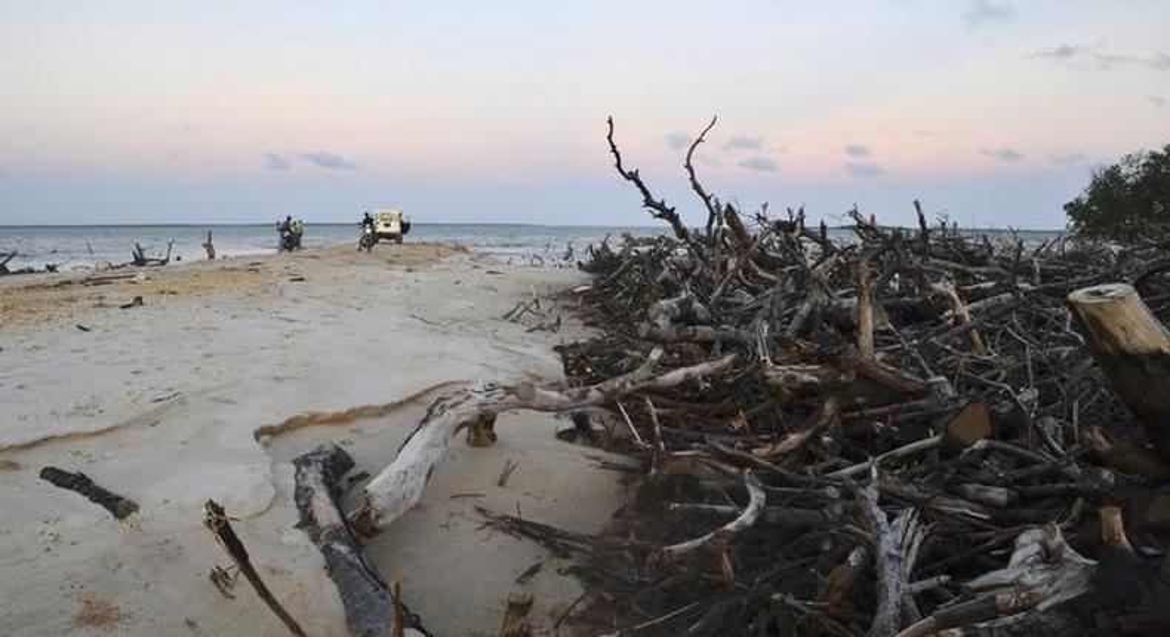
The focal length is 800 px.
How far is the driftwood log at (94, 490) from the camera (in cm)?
322.7
